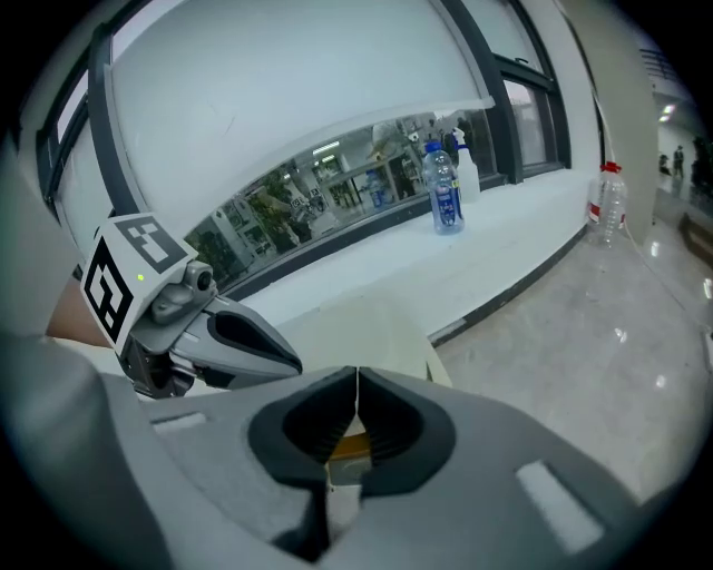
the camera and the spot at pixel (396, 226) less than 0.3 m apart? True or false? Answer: false
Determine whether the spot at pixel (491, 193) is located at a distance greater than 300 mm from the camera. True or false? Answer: true
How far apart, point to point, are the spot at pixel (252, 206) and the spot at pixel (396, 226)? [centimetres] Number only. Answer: 56.6
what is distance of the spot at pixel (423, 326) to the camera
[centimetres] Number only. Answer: 49.9
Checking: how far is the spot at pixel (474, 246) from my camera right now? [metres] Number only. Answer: 0.390
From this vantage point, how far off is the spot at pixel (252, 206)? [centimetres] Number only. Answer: 55.6
